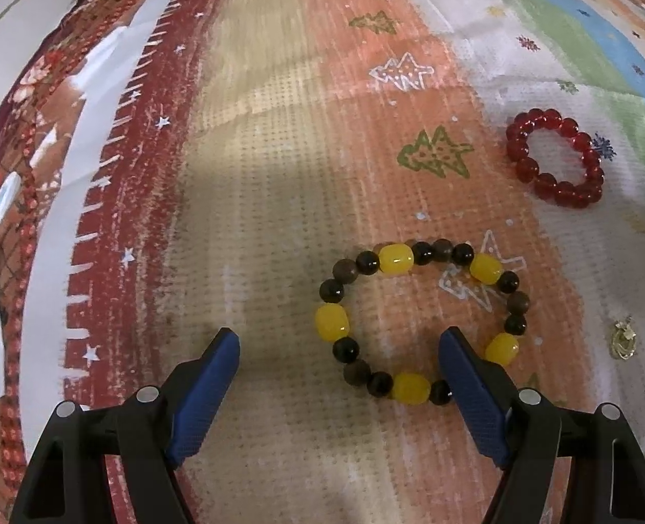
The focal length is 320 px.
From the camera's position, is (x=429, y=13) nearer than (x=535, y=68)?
No

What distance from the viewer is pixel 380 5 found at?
0.202 m

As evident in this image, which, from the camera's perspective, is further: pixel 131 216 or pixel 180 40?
pixel 180 40

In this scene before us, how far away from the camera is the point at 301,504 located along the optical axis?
9.8 centimetres

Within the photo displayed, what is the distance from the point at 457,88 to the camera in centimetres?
16.2

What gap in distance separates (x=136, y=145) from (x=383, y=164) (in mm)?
163

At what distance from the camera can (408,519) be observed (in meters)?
0.092

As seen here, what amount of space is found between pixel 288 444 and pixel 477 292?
99 millimetres

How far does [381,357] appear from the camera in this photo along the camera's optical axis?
116 millimetres

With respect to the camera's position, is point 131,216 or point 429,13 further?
point 429,13

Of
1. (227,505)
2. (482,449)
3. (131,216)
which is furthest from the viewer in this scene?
(131,216)

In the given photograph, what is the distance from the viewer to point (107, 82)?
21.5 cm

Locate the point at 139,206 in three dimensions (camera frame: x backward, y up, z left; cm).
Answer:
(-15.6, 3.1, 10.5)

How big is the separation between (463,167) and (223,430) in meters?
0.165

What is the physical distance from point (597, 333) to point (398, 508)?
12.1 centimetres

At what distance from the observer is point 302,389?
115 millimetres

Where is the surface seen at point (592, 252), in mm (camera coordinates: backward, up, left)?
(-120, 4, -141)

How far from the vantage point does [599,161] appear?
0.434 feet

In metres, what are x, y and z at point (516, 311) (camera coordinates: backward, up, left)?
(-0.113, -0.021, -0.081)

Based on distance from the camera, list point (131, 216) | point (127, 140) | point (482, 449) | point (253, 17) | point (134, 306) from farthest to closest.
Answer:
point (253, 17) > point (127, 140) > point (131, 216) > point (134, 306) > point (482, 449)

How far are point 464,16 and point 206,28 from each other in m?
0.237

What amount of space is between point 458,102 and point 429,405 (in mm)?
164

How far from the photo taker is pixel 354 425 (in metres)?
0.108
